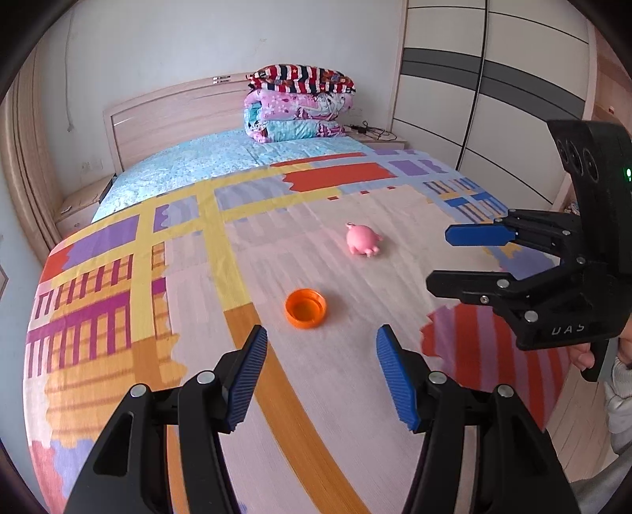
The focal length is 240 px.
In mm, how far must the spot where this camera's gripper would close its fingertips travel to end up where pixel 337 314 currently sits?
59

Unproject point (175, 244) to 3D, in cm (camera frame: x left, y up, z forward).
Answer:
(15.8, 2.9, 22.4)

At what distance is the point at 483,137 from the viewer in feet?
4.220

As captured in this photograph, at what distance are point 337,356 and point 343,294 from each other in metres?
0.055

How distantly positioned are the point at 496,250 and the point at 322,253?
0.239 metres

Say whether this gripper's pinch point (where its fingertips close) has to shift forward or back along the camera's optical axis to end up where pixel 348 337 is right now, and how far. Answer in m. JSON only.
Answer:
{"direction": "forward", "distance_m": 0.044}

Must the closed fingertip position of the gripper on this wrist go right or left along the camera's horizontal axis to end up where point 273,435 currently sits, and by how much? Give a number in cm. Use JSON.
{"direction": "left", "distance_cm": 3.0}

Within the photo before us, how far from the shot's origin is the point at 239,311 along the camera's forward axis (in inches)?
7.13

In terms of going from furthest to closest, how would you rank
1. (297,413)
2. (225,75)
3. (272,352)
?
(225,75)
(272,352)
(297,413)

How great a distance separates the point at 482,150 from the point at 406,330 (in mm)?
1858

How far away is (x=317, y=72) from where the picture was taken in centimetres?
112.6

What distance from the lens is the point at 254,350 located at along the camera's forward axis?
9.7 centimetres

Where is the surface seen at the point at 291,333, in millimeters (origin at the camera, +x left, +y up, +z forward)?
(23, -46, 173)

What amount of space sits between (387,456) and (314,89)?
5.269 feet

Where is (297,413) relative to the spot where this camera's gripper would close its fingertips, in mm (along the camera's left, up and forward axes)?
(16, -56, 3)

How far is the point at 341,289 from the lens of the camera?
0.205 m

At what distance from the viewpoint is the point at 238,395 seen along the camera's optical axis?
73 mm

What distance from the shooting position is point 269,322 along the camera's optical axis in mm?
178

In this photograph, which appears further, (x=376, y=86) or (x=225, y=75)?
(x=376, y=86)

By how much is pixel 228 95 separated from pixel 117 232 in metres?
1.643

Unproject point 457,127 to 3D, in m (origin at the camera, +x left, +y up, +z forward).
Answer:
(-1.050, 1.123, 1.438)

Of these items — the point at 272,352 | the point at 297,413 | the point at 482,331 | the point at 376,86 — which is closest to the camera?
the point at 297,413

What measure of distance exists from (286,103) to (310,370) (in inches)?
57.27

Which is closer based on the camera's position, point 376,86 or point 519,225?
point 519,225

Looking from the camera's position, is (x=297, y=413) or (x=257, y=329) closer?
(x=257, y=329)

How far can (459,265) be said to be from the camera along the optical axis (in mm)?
240

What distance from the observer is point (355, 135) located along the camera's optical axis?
1.665m
